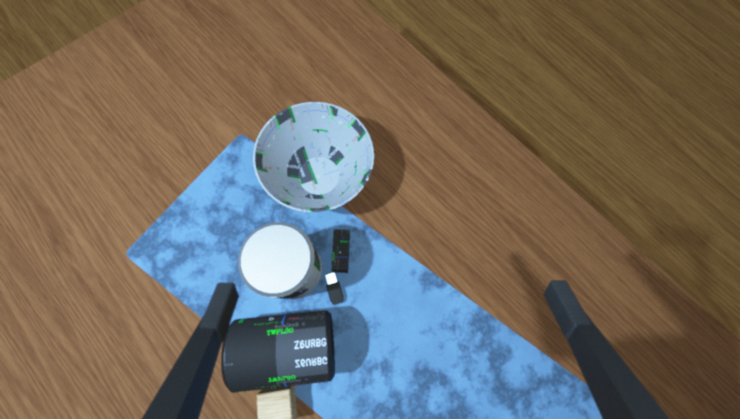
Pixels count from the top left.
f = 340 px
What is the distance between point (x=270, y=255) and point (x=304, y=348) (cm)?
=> 10.2 cm
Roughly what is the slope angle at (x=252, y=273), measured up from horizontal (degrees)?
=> 0°
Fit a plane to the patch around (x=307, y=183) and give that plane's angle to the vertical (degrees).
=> 89°
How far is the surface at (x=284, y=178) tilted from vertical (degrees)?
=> 33°
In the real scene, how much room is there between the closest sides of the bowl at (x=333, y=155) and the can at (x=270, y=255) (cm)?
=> 2.3 cm
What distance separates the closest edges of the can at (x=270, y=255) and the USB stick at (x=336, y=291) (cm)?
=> 0.5 cm
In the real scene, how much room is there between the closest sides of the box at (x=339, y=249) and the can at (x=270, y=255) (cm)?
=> 1.3 cm
